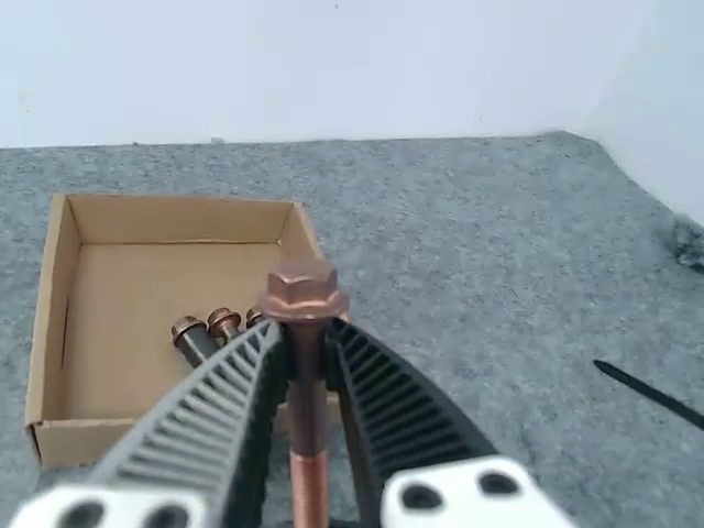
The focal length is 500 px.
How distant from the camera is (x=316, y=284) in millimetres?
105

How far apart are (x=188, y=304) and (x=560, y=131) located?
0.59 metres

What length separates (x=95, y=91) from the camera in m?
0.39

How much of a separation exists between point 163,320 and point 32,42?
0.732 ft

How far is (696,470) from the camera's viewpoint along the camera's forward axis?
0.31m

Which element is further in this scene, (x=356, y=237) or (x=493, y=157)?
(x=493, y=157)

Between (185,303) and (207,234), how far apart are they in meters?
0.06

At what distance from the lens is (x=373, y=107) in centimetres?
51.9

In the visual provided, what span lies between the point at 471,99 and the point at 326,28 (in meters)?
0.21

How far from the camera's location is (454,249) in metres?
0.43

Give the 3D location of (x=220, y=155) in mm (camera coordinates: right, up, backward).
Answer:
(-117, 100, -445)

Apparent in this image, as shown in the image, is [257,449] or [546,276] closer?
[257,449]

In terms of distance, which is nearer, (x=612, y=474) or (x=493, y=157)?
(x=612, y=474)

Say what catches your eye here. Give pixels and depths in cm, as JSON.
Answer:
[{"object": "copper bolt", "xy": [300, 292], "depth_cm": 10.5}]

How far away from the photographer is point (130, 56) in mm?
380

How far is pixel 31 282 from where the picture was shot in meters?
0.29

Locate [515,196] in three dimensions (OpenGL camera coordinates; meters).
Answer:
(0.174, 0.075, -0.527)

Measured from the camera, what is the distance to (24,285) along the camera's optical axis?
0.29m
